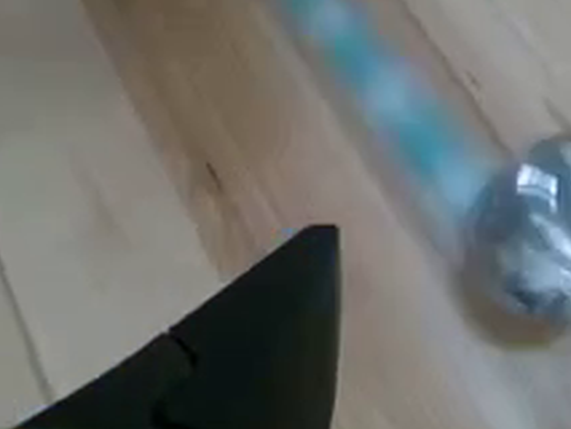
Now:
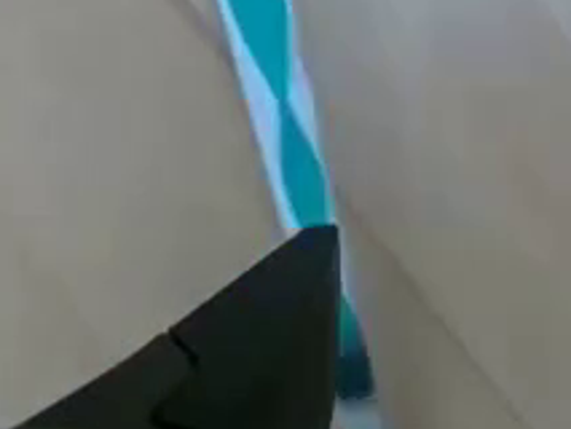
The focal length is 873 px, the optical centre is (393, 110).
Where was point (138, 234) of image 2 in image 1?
out of view
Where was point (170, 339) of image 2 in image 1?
on the gripper
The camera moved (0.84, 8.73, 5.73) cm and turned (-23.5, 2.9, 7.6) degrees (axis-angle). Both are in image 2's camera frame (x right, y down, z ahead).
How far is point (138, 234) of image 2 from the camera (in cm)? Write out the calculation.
Match in image 1: out of view, so can't triangulate
Estimated depth ≈ 13.8 cm
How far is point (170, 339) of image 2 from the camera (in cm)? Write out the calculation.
Match in image 1: it moves with the camera, so can't triangulate
Estimated depth ≈ 7.3 cm
